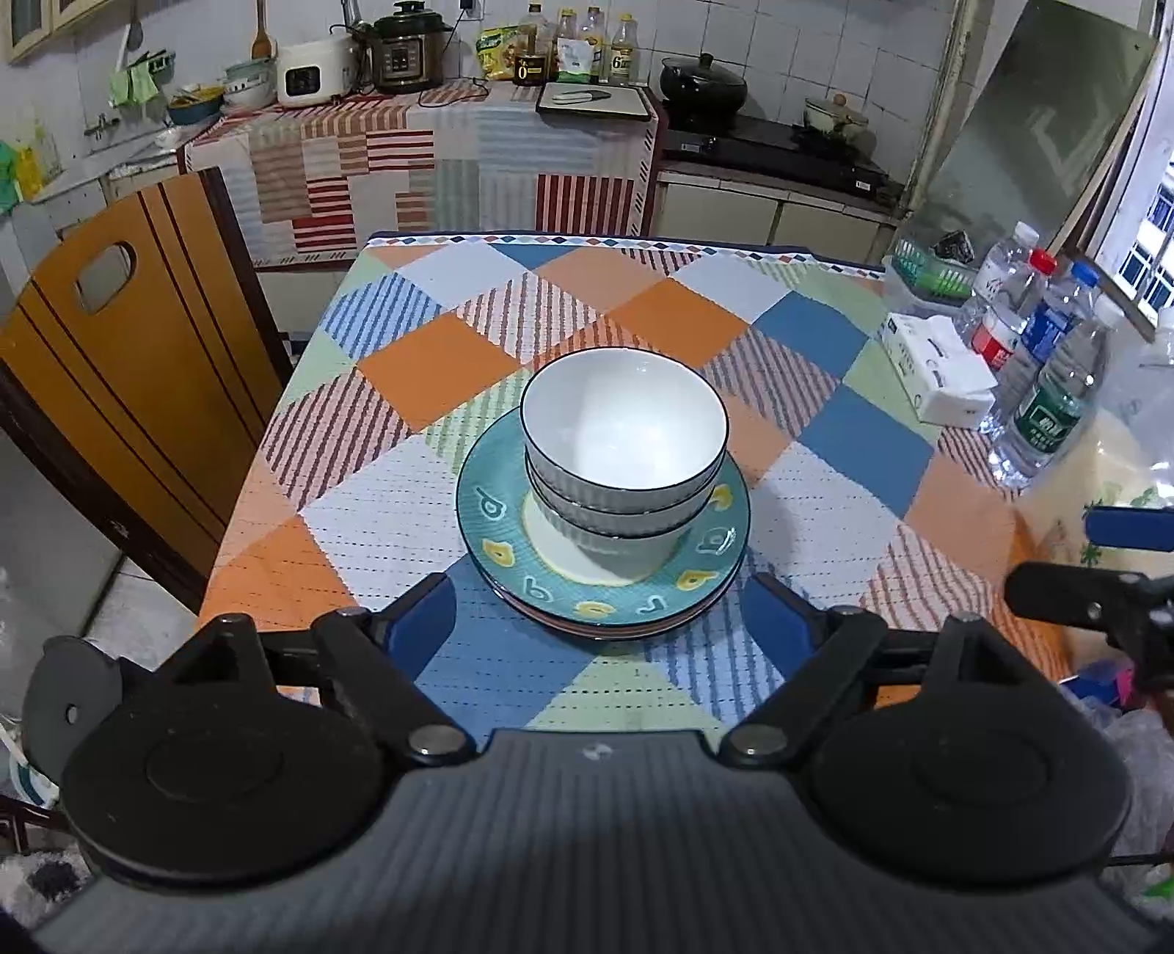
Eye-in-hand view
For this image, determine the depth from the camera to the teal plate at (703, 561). Approximately 35.6 centimeters.
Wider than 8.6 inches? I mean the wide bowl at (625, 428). No.
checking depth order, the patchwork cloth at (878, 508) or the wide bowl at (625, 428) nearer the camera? The wide bowl.
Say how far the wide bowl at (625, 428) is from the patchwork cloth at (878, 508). Approximately 26.8 centimeters.
